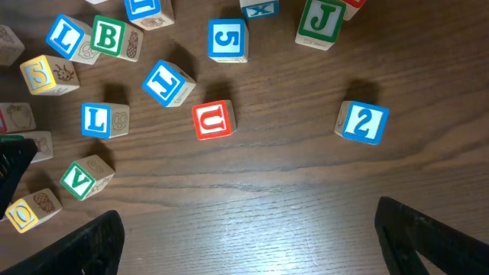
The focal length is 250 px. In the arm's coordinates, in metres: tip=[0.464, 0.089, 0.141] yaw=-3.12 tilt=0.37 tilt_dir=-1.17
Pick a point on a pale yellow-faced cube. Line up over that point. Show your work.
Pale yellow-faced cube: pixel (48, 71)
Going straight down, the gripper lands at: (264, 160)
Gap right in the image ≈ -0.198 m
Gap up in the image ≈ 0.083 m
Image right, in the arm's axes = (cos(yaw), sin(yaw)) = (cos(-3.12), sin(-3.12)) = (-1.000, -0.022)
Image up, in the arm's axes = (-sin(yaw), cos(yaw)) = (0.022, -1.000)
Move = gap right × image right + gap up × image up = -0.198 × (-1.000, -0.022) + 0.083 × (0.022, -1.000) = (0.200, -0.079) m
Goal = tip + move = (0.464, 0.089) + (0.200, -0.079) = (0.664, 0.010) m
Length of the move = √(0.200² + (-0.079)²) = 0.215 m
Lined up before moving (within 0.02 m)? 0.215 ≥ 0.02, so no
